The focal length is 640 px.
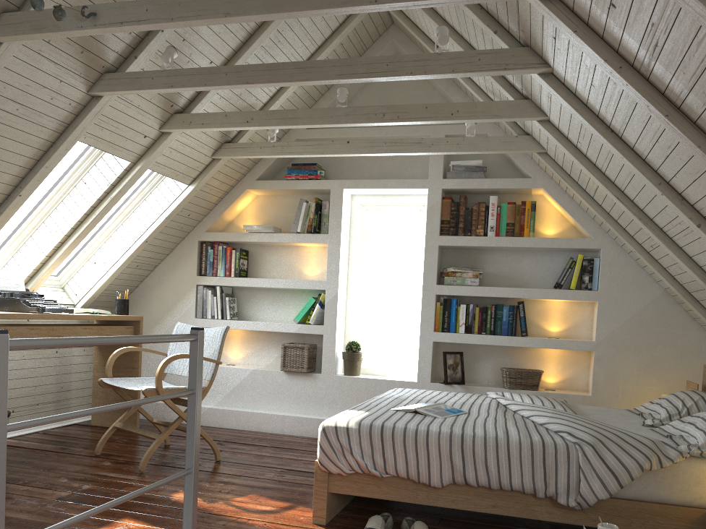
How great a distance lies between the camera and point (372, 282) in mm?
4848

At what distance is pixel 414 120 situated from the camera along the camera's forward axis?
332 cm

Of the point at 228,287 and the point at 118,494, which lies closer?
the point at 118,494

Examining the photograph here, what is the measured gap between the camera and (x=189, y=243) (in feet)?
16.1

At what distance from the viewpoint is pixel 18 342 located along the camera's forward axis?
1.27m

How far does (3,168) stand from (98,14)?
1128mm

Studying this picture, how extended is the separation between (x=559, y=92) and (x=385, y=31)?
2.29m

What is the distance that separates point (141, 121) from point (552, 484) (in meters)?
2.78

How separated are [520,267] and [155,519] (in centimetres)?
291

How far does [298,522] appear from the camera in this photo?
2.57 metres

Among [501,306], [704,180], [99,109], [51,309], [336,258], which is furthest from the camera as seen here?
[336,258]

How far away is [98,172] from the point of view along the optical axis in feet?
12.6

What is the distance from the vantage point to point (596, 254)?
428 cm

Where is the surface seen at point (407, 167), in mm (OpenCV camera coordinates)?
(391, -688, 4688)

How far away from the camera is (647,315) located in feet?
13.0

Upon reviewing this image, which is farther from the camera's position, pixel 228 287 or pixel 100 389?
pixel 228 287

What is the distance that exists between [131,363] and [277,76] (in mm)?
2460

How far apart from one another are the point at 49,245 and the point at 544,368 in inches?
129

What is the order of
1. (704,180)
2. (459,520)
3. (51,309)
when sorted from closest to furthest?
(704,180) → (459,520) → (51,309)

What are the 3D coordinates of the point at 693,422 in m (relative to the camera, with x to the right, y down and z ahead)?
(1.41, 0.65, 2.58)

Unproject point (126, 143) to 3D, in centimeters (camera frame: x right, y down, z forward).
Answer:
(-125, -66, 362)

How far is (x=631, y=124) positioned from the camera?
2.32 m

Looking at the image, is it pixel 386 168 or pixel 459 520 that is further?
pixel 386 168
